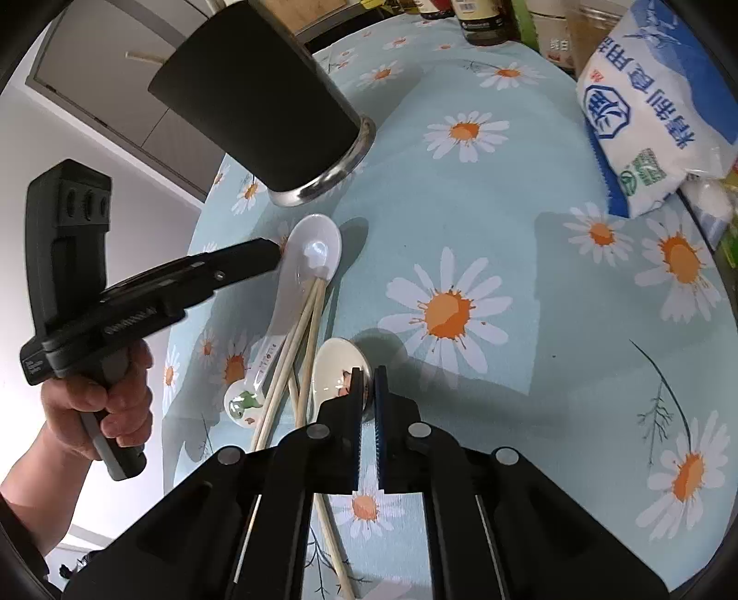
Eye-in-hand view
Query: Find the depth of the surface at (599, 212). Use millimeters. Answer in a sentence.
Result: From the lens, the surface at (599, 212) is about 102 mm away.
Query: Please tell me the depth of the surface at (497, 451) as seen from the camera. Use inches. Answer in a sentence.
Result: In this image, the depth of the surface at (497, 451) is roughly 2.6 in.
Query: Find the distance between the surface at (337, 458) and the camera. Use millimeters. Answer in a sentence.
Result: The estimated depth of the surface at (337, 458) from the camera is 72 mm.
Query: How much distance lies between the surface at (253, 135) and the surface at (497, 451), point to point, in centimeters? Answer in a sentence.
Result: Measured in 3D, the distance from the surface at (253, 135) to the surface at (497, 451) is 22.0 cm.
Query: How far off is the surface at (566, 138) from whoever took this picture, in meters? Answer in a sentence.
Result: The estimated depth of the surface at (566, 138) from the camera is 0.121 m.
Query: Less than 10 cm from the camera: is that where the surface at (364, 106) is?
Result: no
